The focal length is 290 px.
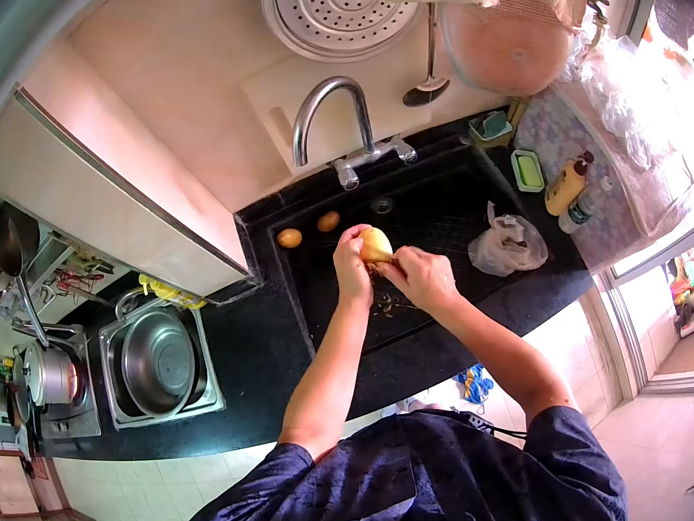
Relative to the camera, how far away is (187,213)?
0.46 m

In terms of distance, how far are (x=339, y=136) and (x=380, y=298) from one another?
1.317 feet

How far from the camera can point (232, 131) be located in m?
0.50

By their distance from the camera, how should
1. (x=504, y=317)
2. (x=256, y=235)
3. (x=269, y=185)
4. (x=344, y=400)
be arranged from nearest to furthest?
(x=344, y=400), (x=504, y=317), (x=269, y=185), (x=256, y=235)

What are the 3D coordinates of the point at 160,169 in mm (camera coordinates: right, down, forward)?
(-315, -155, 405)

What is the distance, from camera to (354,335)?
0.44 m

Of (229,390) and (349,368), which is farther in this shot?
(229,390)

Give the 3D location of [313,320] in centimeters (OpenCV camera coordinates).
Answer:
(-8.8, 15.8, 76.0)

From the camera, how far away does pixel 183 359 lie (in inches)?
31.43

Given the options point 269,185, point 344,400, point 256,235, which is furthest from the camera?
point 256,235

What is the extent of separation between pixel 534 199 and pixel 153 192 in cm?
90.8

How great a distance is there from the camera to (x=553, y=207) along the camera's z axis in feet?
2.08

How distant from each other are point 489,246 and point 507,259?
2.31 inches

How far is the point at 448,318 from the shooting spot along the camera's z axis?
415 millimetres

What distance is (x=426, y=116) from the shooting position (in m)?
0.62

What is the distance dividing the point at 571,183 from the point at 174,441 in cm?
127.4

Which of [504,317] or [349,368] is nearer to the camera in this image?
[349,368]

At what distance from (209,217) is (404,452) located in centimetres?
54.8

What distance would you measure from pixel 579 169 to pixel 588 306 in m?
1.03

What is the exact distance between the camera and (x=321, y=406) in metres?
0.38

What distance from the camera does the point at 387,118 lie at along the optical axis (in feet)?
1.90

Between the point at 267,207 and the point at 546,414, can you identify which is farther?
the point at 267,207

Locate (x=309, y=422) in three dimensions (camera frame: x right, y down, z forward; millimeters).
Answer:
(-51, 230, 368)
